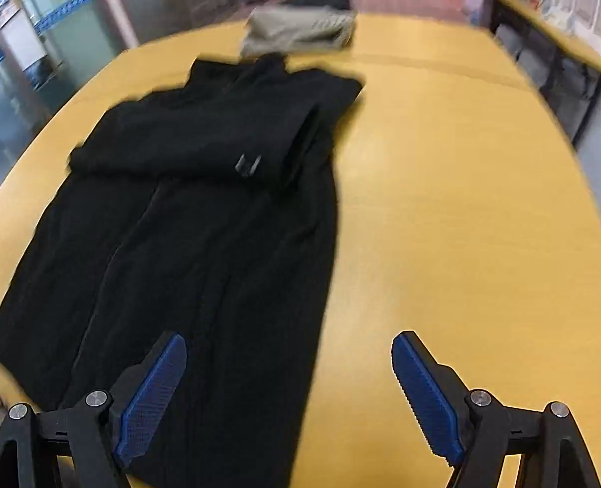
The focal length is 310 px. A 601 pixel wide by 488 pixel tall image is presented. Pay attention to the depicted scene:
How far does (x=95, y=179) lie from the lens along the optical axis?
455mm

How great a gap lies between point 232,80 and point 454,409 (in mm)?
641

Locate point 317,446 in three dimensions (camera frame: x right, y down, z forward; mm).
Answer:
(16, 174, 225)

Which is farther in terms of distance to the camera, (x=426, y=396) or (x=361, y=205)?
(x=361, y=205)

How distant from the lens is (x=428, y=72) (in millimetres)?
526

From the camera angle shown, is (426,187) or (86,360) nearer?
(86,360)

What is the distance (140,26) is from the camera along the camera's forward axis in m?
2.091

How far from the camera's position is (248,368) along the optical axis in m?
0.259

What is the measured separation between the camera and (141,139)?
44.6 centimetres

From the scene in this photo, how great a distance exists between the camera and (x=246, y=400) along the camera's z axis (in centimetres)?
24.3

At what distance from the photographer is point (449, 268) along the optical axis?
0.302 meters

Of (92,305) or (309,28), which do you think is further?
(309,28)

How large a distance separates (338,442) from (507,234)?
0.300 metres

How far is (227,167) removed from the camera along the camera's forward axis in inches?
14.56

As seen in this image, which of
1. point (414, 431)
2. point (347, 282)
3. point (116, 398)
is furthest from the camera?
point (347, 282)

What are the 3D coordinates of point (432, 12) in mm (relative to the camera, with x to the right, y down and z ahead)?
(1622, -2820, 2713)

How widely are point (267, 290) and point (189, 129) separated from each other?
29.9 centimetres

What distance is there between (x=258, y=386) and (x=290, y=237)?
0.158 meters

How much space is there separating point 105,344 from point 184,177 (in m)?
0.245

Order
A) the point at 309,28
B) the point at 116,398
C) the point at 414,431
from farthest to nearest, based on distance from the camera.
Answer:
1. the point at 309,28
2. the point at 414,431
3. the point at 116,398

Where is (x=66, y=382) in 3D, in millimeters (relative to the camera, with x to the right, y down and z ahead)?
(-268, 157, 252)

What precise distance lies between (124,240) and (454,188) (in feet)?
1.420

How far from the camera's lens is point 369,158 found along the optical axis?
1.306 feet
